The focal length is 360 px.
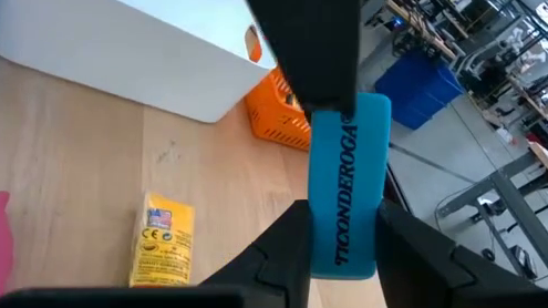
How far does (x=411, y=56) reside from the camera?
3.13m

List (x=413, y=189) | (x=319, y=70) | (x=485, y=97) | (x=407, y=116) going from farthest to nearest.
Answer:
(x=485, y=97), (x=407, y=116), (x=413, y=189), (x=319, y=70)

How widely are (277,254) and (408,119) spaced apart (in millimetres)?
3475

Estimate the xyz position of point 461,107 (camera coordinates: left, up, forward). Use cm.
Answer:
(-267.8, 65.8, 488.6)

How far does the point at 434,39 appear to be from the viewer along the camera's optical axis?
8.756 ft

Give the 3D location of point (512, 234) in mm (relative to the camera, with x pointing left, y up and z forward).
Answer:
(-1838, -622, 2599)

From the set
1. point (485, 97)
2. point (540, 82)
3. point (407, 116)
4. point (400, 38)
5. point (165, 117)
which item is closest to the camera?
point (165, 117)

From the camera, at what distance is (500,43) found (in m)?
4.67

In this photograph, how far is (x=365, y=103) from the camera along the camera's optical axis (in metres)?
0.09

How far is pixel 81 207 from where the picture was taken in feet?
0.73

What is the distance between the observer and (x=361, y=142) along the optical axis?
0.09 m

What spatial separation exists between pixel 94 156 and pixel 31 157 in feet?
0.11

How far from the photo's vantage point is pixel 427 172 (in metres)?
2.95

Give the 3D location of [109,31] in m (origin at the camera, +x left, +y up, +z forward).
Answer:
(0.107, 0.080, 0.242)

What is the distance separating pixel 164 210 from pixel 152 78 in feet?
0.35

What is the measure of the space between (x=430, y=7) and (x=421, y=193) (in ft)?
11.03

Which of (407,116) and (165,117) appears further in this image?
(407,116)

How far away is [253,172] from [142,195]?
0.356 ft

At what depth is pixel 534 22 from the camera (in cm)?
441.3

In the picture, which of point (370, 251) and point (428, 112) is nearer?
point (370, 251)

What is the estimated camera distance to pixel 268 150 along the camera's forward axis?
1.203 feet

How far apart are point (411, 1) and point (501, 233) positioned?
6.247 ft

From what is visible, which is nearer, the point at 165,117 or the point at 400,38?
the point at 165,117
